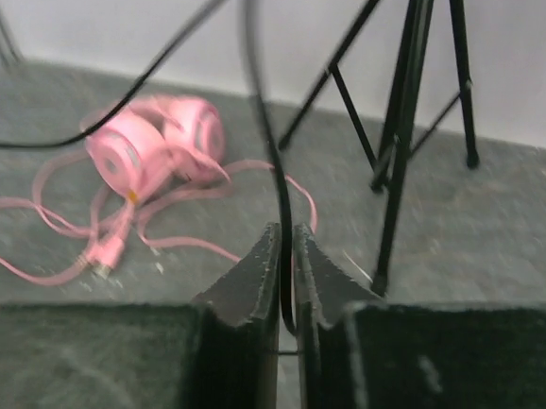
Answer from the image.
Suppose you drive the end effector forward by 7 inches. Would you still come up short of the pink headphones seen at (162,140)?
yes

Align with the pink headphones seen at (162,140): left or right?
left

